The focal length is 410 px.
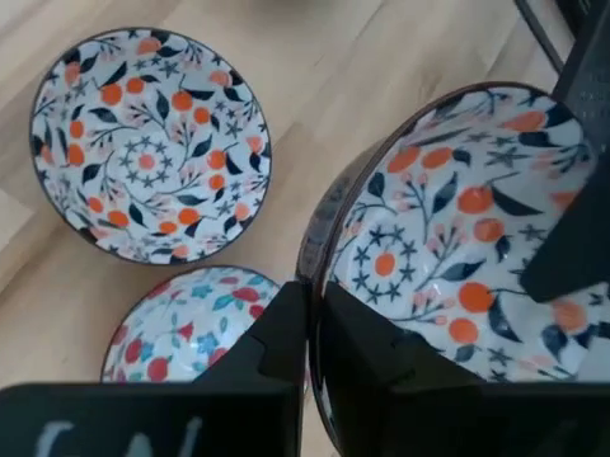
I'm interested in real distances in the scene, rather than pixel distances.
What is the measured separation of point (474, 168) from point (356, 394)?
0.101m

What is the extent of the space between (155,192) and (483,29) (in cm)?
38.4

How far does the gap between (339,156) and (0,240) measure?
0.239 m

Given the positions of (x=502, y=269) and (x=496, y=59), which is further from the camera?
(x=496, y=59)

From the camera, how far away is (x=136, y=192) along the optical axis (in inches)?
9.44

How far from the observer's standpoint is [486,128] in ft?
0.450

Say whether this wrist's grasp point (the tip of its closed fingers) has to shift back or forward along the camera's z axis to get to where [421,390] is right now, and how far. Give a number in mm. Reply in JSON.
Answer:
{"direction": "back", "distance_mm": 53}

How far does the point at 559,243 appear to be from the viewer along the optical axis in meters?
0.142

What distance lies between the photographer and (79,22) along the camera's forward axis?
0.762 ft

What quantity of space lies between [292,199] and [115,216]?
13.2 cm

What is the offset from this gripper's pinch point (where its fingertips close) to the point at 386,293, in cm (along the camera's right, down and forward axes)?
(2.6, 0.3, 3.9)

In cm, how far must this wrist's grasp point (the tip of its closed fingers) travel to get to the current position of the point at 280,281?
19.8

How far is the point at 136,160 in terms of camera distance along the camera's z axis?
0.791 ft

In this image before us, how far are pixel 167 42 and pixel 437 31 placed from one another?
0.290 meters

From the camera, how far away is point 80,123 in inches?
8.39

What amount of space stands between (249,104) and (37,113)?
0.107m

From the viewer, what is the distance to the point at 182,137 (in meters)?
0.253

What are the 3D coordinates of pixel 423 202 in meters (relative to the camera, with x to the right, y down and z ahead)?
(0.041, -0.009, 0.148)

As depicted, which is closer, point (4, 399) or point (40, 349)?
point (4, 399)

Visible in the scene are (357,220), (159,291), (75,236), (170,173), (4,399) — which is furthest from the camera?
(170,173)

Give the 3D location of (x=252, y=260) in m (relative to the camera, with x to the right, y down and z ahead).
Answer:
(-0.038, 0.023, 0.293)

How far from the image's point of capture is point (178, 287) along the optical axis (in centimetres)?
21.0

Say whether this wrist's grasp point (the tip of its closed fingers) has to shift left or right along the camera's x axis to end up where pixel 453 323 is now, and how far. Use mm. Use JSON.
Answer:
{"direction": "right", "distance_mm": 52}

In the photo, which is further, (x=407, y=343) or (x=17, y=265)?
(x=17, y=265)

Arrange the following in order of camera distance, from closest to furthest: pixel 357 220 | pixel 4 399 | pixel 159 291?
pixel 4 399 → pixel 357 220 → pixel 159 291

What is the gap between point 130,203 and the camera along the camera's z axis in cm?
23.5

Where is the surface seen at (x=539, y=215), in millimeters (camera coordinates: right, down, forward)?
(82, -5, 151)
